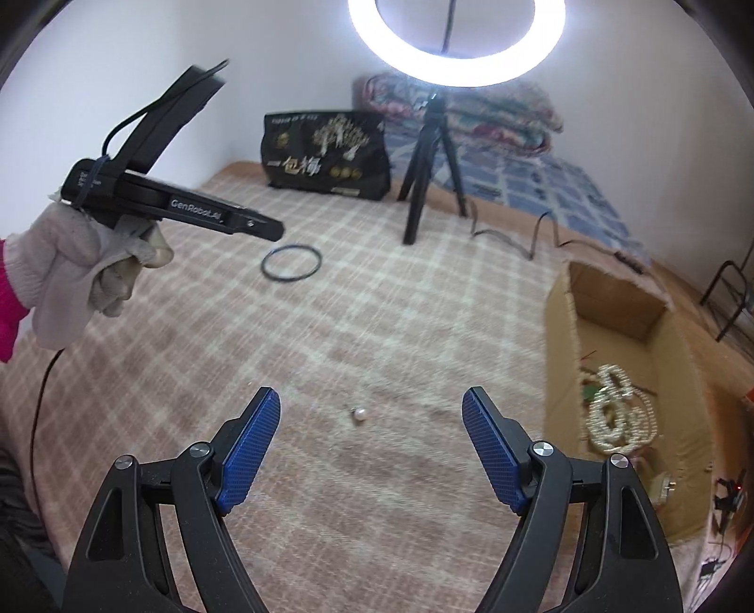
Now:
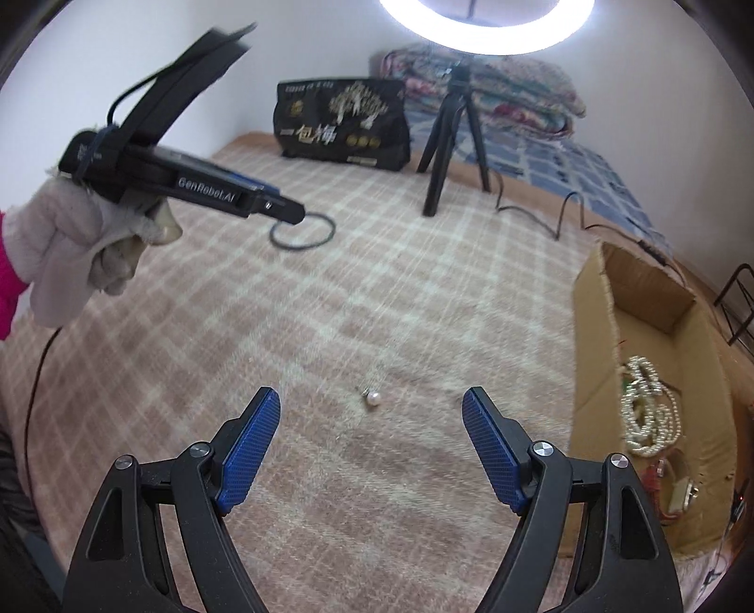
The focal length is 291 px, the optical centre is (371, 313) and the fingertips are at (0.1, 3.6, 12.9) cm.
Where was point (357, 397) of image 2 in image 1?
[346, 414]
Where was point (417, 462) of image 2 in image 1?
[400, 468]
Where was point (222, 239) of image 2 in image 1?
[217, 271]
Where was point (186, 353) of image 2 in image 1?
[190, 378]
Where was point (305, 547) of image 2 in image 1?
[305, 546]
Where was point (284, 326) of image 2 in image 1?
[278, 352]
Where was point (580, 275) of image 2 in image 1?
[551, 293]
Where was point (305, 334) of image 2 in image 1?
[297, 359]
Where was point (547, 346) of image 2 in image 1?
[518, 361]
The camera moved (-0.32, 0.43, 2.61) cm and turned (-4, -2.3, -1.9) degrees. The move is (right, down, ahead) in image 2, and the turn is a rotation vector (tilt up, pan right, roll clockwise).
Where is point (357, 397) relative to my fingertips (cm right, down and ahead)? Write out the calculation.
Same point in image 1: (346, 414)
Lens distortion: small
Without the rotation = (346, 414) rotated by (4, 2.3, 1.9) degrees = (355, 391)
Shift in y = 391 − 397 = -6 px, too small to triangulate
Depth by eye ≈ 17.5 cm
Right of the camera ≈ -0.8 cm
Down from the camera ≈ 5.3 cm
From the fingertips = (right, down, depth) − fingertips = (-0.8, 5.3, 17.5) − (0.1, 3.6, 12.9) = (-0.9, 1.7, 4.6) cm
Between the fingers? no
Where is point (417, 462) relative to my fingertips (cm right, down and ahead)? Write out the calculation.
Same point in image 1: (400, 468)
Lens distortion: too large to triangulate
Depth by eye ≈ 14.8 cm
Right of the camera ≈ 2.6 cm
Down from the camera ≈ 8.5 cm
From the fingertips = (right, down, depth) − fingertips = (2.6, 8.5, 14.8) − (0.1, 3.6, 12.9) = (2.5, 4.9, 1.9) cm
Between the fingers? no
